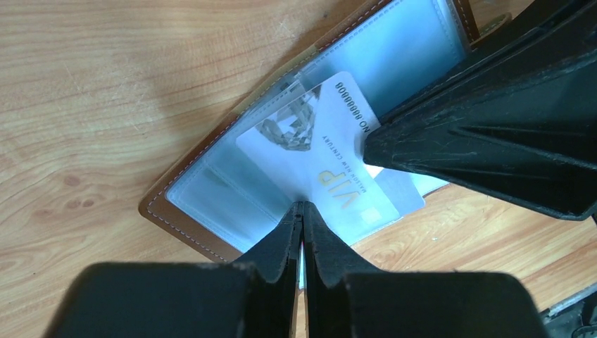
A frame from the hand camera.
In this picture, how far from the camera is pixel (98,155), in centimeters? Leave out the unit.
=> 12.0
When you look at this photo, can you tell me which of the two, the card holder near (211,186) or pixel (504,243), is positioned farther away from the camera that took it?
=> pixel (504,243)
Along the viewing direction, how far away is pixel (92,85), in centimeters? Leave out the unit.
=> 11.0
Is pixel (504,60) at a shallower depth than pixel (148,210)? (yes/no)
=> yes
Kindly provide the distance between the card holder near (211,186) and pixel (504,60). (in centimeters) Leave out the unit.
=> 11.7
